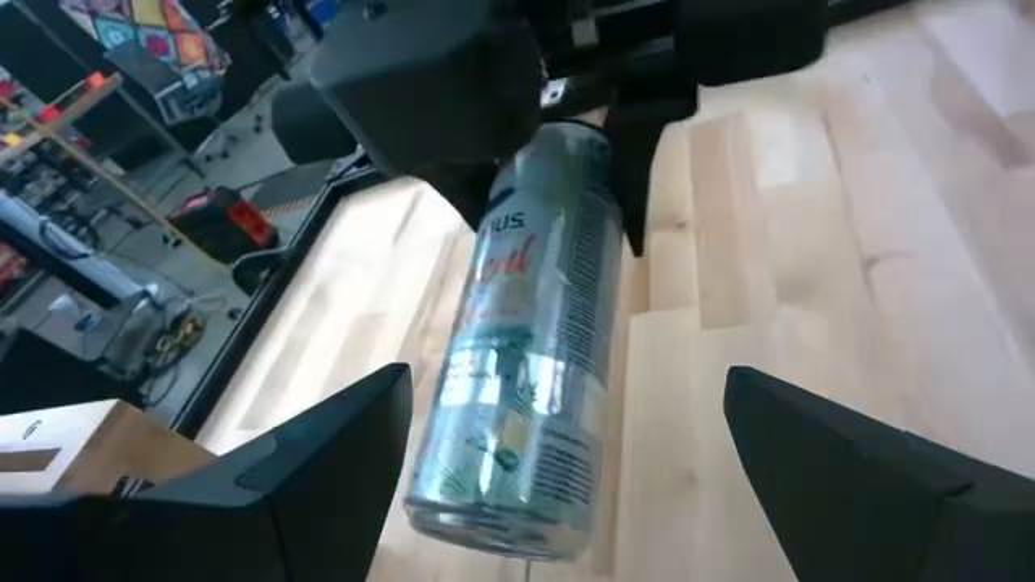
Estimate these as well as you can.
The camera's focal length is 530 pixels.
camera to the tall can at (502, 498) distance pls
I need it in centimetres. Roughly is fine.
14 centimetres
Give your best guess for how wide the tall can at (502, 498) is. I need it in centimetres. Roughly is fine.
5 centimetres
